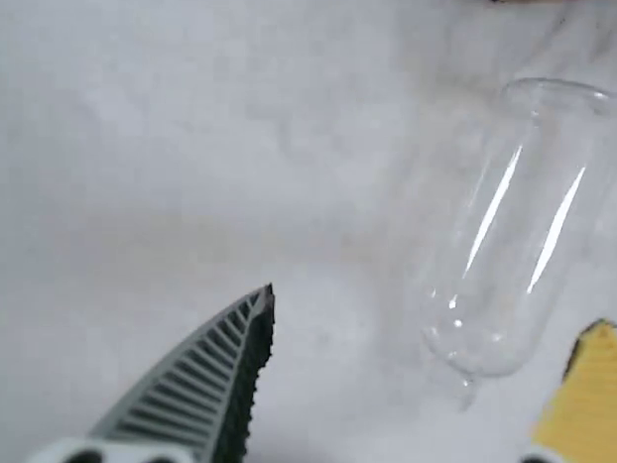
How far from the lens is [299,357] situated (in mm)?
183

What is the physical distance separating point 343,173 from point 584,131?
0.094 m

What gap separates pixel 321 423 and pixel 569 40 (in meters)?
0.178

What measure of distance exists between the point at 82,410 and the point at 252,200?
112 mm

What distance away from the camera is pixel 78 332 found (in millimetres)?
185

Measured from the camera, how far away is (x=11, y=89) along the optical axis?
0.571ft

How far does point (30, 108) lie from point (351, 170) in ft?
0.418

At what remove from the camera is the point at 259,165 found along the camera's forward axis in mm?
175

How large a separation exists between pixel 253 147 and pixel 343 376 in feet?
0.326

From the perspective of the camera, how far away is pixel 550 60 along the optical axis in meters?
0.168

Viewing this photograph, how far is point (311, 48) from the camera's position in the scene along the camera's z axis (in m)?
0.169

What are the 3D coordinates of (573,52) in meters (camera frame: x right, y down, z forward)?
(0.100, -0.067, 0.168)

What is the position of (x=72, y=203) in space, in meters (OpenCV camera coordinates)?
(-0.094, -0.011, 0.179)

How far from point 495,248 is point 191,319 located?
125 mm

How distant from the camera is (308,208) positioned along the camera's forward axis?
0.176 meters

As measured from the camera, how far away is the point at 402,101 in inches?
6.74

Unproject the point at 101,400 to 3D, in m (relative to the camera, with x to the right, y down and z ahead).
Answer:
(-0.086, 0.070, 0.186)

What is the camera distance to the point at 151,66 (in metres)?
0.171
